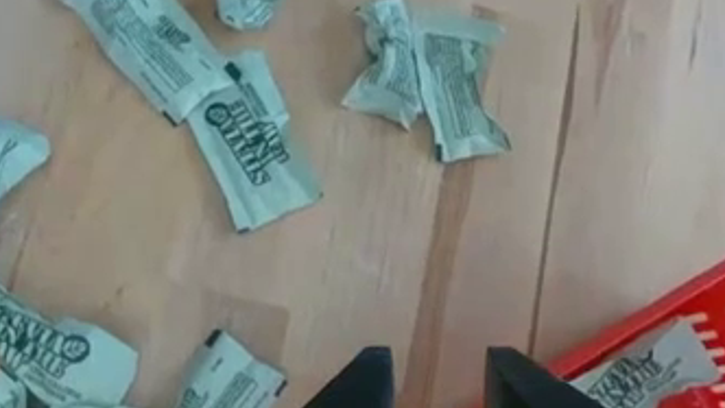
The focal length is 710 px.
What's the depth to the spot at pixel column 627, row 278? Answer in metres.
It's about 0.271 metres away.
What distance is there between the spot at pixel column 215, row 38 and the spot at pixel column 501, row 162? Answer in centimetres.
Around 11.4 centimetres.
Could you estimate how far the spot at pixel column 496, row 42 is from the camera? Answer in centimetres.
Maybe 28.4 centimetres.
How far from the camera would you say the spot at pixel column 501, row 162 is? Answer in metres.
I'd estimate 0.272 metres.
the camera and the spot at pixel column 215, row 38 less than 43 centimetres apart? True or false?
true
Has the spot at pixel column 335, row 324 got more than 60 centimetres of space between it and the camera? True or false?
false
